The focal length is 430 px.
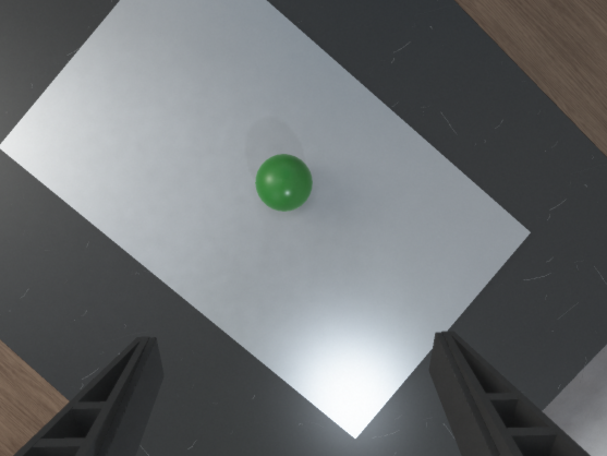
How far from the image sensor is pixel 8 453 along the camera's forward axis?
1.323 meters

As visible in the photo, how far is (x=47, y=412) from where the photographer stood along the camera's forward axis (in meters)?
1.326

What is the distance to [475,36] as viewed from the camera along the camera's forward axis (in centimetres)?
46.7

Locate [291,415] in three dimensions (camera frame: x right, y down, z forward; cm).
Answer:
(-1.3, 20.4, 46.6)

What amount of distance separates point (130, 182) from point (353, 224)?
9.39 inches

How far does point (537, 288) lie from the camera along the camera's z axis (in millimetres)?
473

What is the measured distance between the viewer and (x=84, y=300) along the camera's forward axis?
0.457 m

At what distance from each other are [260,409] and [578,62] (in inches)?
57.47

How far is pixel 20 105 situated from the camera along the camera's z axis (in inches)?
17.80

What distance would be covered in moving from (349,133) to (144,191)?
0.734 feet

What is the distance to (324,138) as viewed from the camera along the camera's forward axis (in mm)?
460

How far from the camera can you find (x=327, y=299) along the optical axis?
46.3 centimetres

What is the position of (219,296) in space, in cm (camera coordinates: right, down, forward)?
(-8.9, 7.3, 45.9)

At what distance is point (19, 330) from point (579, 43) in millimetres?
1623
